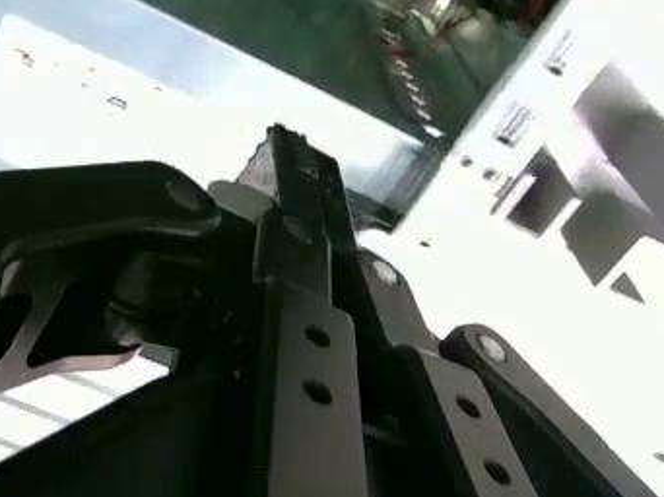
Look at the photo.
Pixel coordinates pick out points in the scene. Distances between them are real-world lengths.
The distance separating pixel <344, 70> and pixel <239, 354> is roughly 16 cm.
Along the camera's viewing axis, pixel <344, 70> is 24 cm out.
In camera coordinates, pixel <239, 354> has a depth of 10 cm.
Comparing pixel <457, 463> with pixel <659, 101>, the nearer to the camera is pixel <457, 463>.
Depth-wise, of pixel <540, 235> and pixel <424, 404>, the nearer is pixel <424, 404>.
